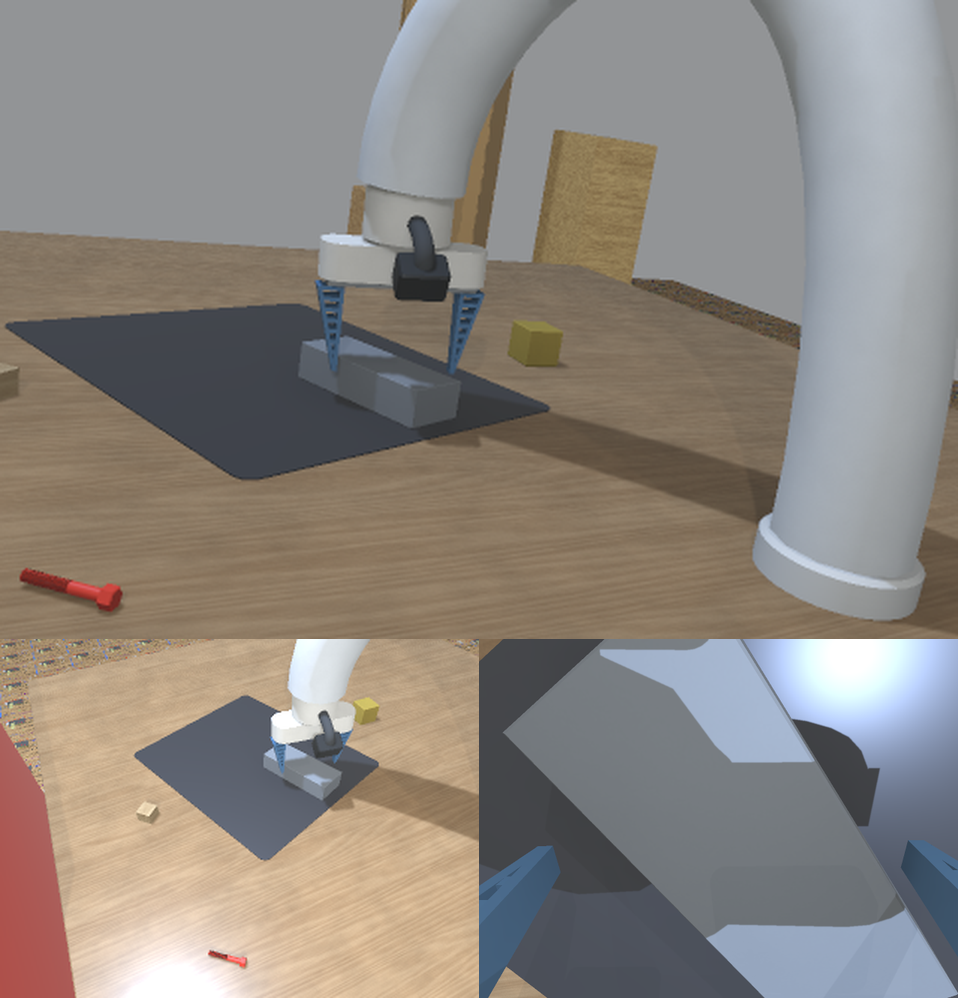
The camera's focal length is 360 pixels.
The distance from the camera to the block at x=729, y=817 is 77 millimetres.
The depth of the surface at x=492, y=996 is 163 millimetres.
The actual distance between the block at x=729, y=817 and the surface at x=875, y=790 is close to 51 millimetres.
